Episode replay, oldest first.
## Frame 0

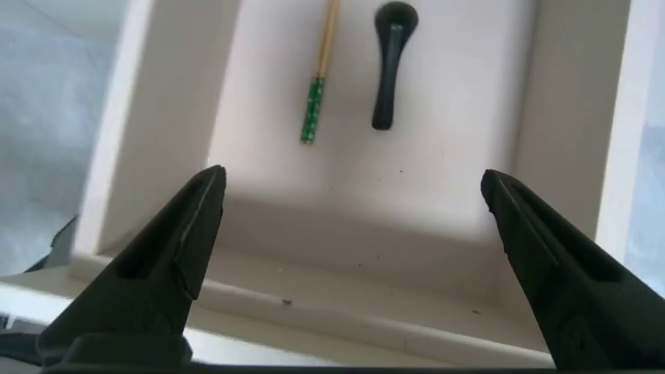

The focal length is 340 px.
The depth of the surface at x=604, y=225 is 8.6 in.
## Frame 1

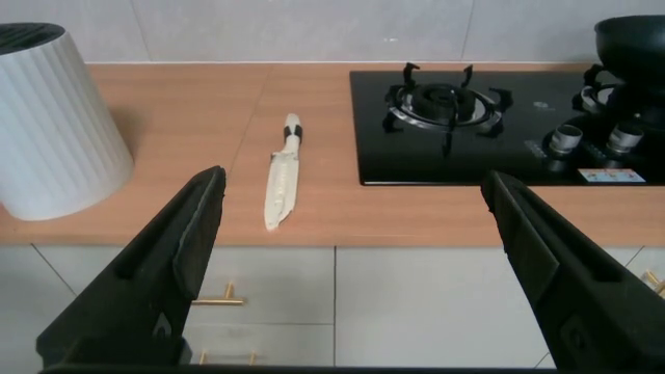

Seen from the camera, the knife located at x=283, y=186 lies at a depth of 19.2 in.
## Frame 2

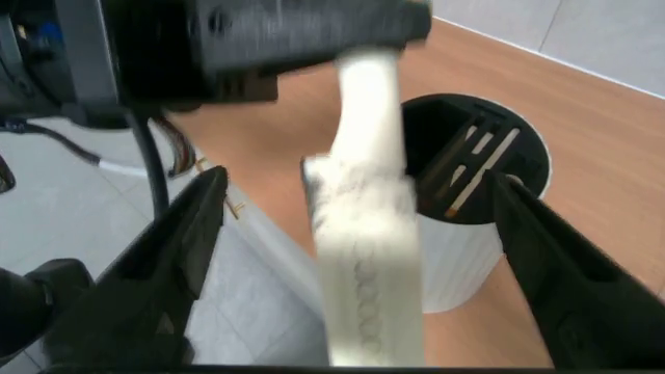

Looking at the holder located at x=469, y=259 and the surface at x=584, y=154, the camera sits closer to the holder located at x=469, y=259.
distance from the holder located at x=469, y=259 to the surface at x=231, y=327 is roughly 46.4 in
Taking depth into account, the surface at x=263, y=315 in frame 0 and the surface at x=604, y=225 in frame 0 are 9.2 in apart.
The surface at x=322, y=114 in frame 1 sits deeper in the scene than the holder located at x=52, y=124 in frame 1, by 11.3 in.
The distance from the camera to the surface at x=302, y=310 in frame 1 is 23.5 in.
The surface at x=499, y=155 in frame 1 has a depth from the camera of 22.7 in.
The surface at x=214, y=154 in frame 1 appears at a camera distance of 22.3 in.
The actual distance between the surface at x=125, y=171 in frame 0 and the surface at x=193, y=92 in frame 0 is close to 4.5 in.
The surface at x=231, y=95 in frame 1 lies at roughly 29.5 in from the camera.
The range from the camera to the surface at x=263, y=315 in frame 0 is 9.1 in.
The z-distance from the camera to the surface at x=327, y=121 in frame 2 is 25.8 in.
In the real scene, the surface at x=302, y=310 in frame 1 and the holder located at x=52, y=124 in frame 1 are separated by 17.7 in, point to point.
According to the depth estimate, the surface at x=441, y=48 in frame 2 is 30.9 in from the camera.
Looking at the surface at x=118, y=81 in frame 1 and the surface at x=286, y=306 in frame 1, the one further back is the surface at x=118, y=81 in frame 1.
